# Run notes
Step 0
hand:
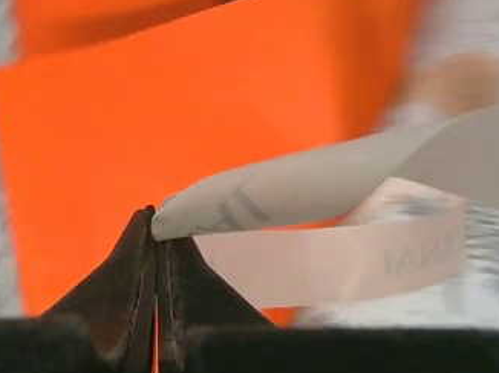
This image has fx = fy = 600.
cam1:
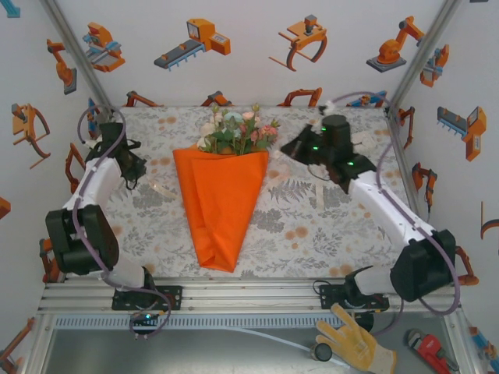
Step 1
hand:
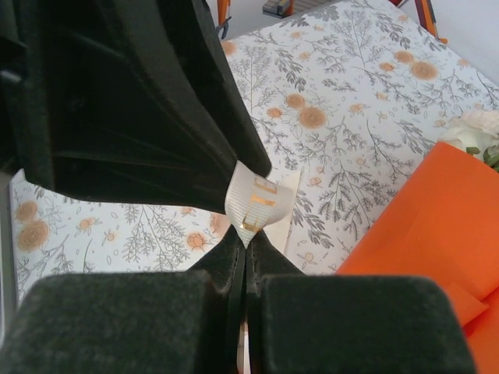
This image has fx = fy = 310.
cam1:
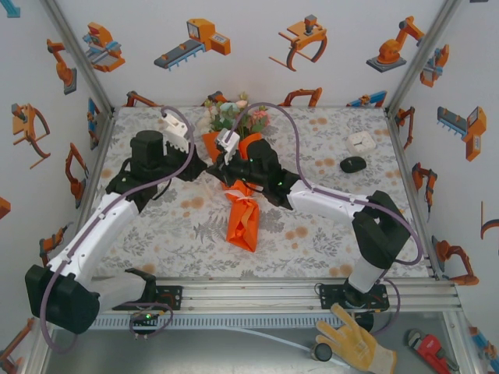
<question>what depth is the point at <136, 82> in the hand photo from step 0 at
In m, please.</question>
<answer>Close to 0.373 m.</answer>
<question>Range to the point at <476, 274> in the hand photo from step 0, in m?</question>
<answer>Approximately 0.334 m.</answer>
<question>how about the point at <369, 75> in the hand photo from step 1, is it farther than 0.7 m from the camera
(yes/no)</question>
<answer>No</answer>
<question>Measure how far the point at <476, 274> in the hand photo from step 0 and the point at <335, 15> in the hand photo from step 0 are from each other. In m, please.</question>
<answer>roughly 0.153 m</answer>
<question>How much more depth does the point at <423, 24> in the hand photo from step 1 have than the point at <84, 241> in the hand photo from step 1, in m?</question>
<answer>My estimate is 0.183 m.</answer>
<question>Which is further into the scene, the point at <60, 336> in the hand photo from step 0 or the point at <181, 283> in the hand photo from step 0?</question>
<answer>Looks like the point at <181, 283> in the hand photo from step 0.</answer>
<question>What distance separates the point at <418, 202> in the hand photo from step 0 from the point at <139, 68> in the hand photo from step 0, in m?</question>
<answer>Looks like 0.183 m.</answer>
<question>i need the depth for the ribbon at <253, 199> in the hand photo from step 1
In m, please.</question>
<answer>Close to 0.114 m.</answer>
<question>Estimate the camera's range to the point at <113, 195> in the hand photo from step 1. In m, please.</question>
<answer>About 0.115 m from the camera.</answer>
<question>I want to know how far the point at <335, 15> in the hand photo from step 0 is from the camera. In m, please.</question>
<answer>Depth: 0.312 m.</answer>
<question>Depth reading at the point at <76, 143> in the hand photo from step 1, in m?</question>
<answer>The depth is 0.097 m.</answer>
